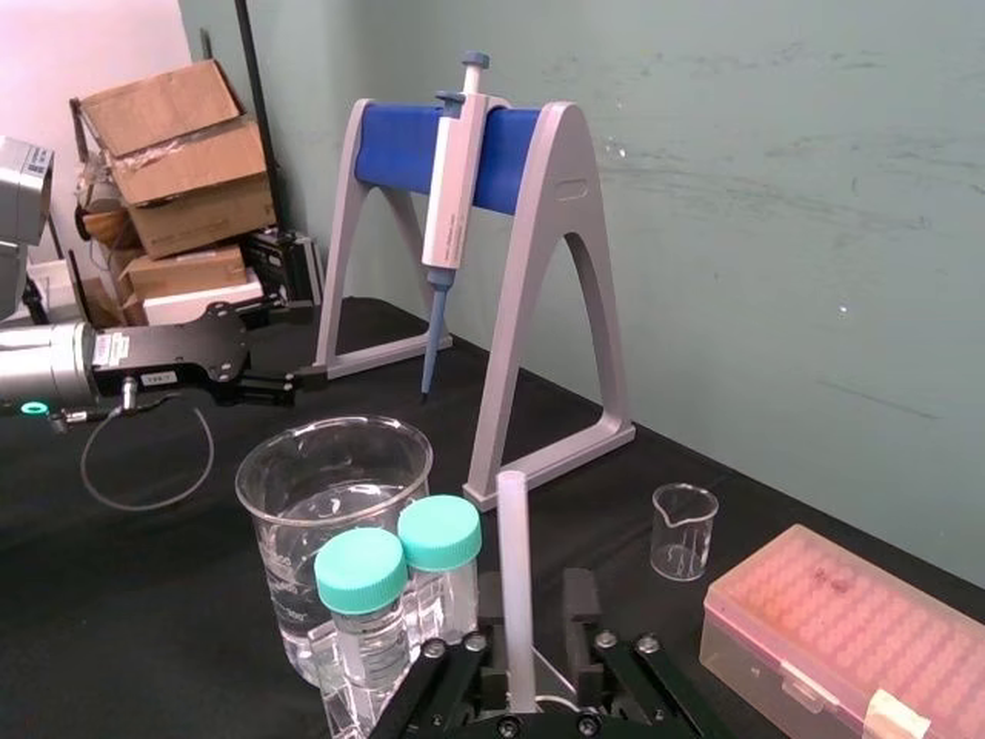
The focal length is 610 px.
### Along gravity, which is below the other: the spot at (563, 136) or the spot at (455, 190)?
The spot at (455, 190).

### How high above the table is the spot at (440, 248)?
0.177 meters.

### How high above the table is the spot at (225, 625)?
0.000 meters.

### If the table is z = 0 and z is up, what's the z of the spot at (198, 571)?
0.000 meters.

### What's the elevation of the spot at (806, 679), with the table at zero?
0.046 meters.

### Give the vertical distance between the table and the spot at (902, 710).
0.056 meters.

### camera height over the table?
0.286 meters.

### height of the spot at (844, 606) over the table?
0.051 meters.

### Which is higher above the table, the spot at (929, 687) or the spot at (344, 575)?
The spot at (344, 575).

